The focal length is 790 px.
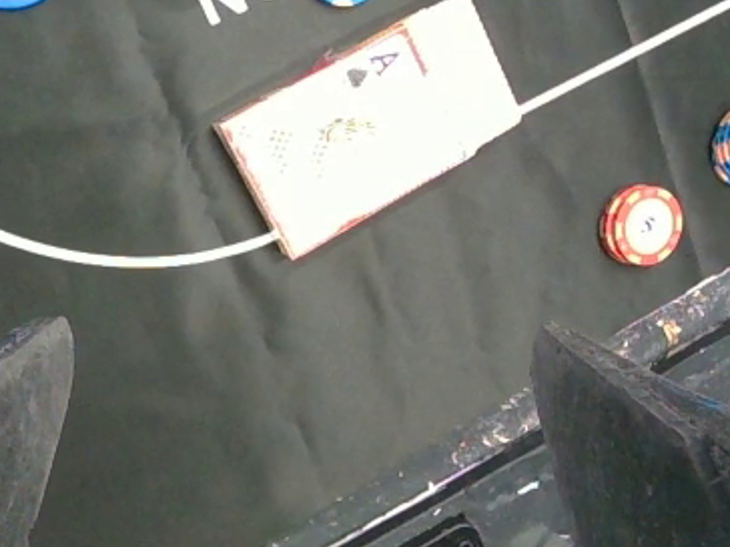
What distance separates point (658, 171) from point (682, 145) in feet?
0.063

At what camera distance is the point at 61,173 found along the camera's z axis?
31.4 cm

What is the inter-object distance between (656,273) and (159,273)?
258 millimetres

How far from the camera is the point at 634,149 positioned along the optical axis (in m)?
0.405

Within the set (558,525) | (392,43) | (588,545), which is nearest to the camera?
(588,545)

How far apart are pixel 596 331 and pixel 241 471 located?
0.195m

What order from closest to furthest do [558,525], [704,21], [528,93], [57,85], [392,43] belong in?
[57,85]
[392,43]
[528,93]
[704,21]
[558,525]

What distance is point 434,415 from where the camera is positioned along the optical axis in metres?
0.395

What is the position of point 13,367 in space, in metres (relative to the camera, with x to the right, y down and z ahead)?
(-0.055, 0.015, 0.119)

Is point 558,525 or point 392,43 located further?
point 558,525

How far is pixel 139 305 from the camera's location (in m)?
0.335

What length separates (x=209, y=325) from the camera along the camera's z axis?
34.8 centimetres

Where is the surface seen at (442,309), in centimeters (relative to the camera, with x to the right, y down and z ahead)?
(3.7, 1.7, 38.5)

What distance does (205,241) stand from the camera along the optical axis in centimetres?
34.0

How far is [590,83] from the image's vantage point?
39.0 centimetres

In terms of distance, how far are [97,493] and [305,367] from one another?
4.27 inches

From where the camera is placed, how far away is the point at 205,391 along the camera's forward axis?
0.352 meters

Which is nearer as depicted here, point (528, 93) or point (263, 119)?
point (263, 119)

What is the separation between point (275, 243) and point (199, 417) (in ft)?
0.283

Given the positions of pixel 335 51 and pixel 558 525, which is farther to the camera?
pixel 558 525

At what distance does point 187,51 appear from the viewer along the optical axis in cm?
32.3

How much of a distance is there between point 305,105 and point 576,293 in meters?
0.177

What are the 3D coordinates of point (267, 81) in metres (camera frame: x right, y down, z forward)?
(-0.042, -0.083, 0.336)
